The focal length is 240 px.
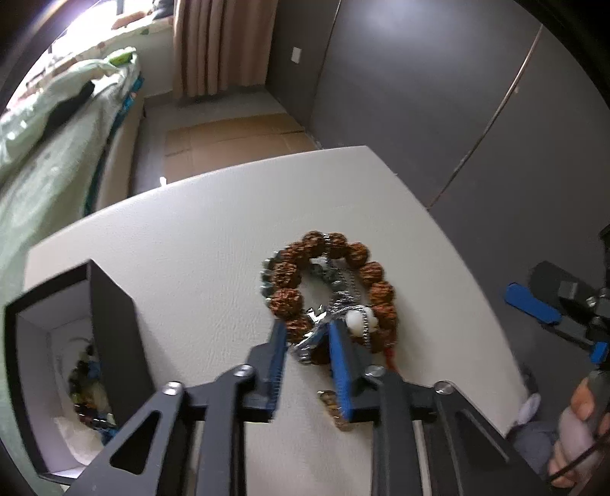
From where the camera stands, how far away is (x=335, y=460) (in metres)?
0.105

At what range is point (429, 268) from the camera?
184 mm

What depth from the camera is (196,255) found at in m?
0.155

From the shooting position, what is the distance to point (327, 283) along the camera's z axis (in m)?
0.163

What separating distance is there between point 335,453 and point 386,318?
9.1cm

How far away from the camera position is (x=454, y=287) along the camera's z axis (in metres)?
0.179

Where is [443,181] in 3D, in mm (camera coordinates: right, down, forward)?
(347, -212, 495)

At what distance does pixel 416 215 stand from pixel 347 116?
2.346 feet

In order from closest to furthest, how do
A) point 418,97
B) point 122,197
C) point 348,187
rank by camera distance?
point 348,187 < point 418,97 < point 122,197

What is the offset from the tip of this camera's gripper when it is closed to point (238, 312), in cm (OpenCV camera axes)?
(-4.3, -0.5, 1.2)

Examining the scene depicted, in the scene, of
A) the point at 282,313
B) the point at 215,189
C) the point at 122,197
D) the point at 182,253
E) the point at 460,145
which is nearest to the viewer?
the point at 282,313

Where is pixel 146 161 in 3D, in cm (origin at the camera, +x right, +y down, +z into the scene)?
(-69.1, -45.1, 77.1)

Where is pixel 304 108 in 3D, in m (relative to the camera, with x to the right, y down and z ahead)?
(-0.010, -0.750, 0.948)

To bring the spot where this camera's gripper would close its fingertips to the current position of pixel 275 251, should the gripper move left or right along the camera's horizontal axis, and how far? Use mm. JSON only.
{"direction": "left", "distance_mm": 22}

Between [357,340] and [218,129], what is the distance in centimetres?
115.6

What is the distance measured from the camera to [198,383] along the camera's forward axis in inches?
4.56

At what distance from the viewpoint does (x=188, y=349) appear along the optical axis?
0.409 feet

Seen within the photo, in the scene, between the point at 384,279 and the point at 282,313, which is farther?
the point at 384,279

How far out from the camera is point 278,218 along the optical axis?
0.183m

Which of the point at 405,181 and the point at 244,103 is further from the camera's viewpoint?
the point at 244,103

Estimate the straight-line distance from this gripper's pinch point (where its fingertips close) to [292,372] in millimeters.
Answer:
31

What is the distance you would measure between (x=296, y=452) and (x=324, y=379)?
50 millimetres

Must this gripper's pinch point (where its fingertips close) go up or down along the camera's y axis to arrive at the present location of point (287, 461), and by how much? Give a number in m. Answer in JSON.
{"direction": "down", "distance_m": 0.080}

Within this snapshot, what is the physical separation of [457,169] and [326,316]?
0.542 meters

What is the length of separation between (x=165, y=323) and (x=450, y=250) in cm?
24.7

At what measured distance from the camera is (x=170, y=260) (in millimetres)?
150
